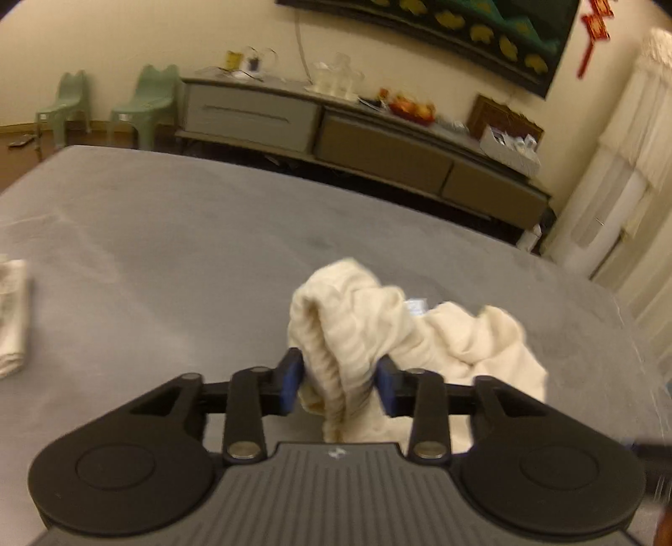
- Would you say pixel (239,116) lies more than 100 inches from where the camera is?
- No.
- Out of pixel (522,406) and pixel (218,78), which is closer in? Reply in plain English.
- That's pixel (522,406).
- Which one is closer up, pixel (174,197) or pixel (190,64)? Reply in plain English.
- That would be pixel (174,197).
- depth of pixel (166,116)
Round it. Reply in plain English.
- It's roughly 51 inches from the lens.
